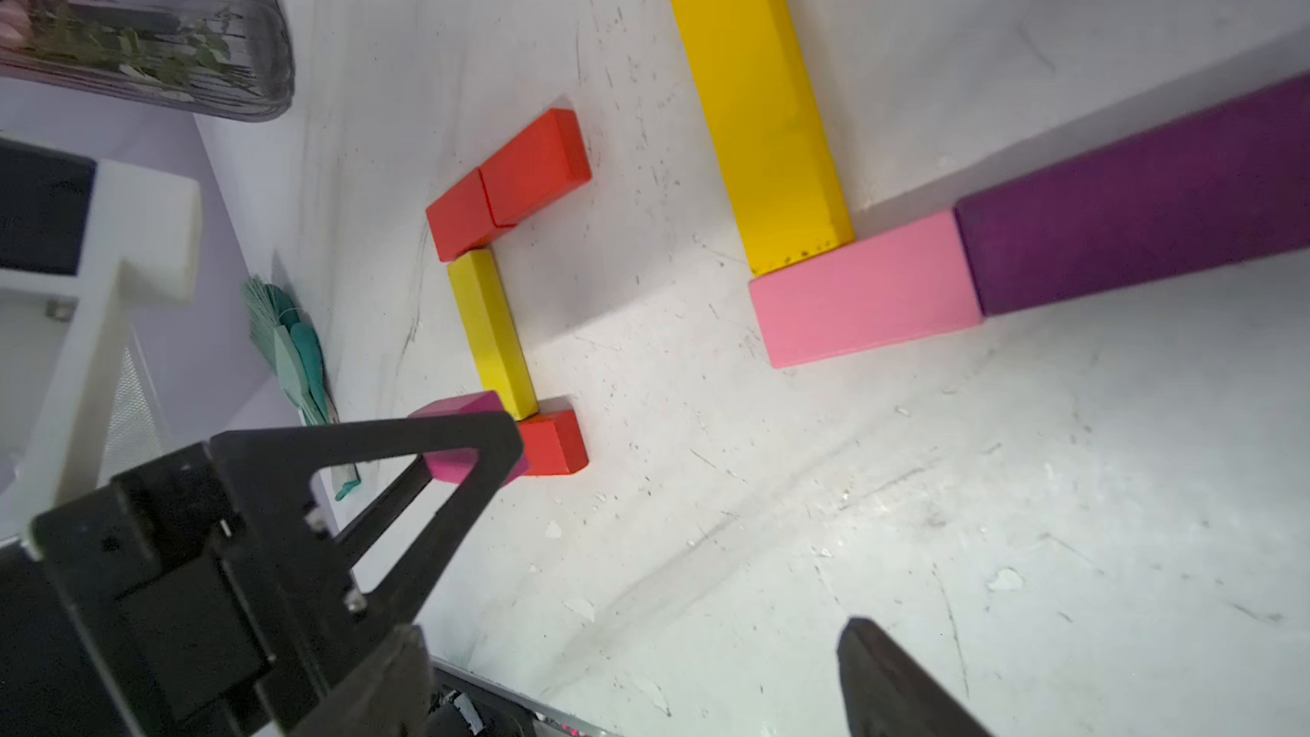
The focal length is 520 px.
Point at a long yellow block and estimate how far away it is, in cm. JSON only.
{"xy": [732, 13], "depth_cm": 15.3}
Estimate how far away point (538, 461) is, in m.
0.28
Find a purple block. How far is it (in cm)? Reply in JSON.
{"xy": [1116, 215], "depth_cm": 11.0}
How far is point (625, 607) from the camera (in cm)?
28.3
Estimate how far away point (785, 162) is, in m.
0.15
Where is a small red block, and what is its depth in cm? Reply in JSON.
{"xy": [462, 224], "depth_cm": 27.4}
